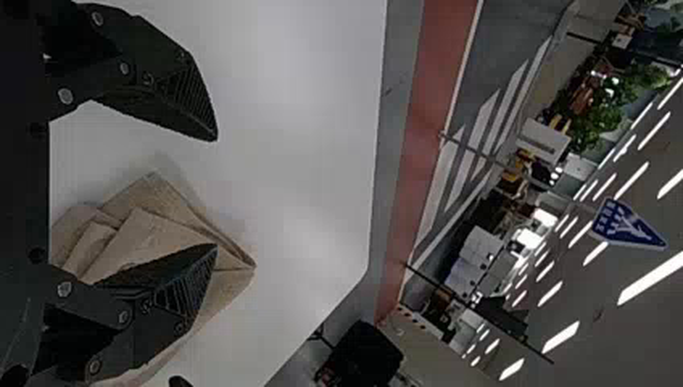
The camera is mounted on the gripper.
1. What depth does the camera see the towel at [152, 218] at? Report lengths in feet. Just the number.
0.9
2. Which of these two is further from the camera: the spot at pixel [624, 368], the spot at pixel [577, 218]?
spot at pixel [577, 218]
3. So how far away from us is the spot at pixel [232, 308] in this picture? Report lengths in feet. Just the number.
1.7
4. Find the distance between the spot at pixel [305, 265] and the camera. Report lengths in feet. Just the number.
2.1
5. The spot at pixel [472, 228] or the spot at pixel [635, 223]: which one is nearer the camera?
spot at pixel [635, 223]
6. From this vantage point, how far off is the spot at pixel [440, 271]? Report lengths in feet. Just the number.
26.1
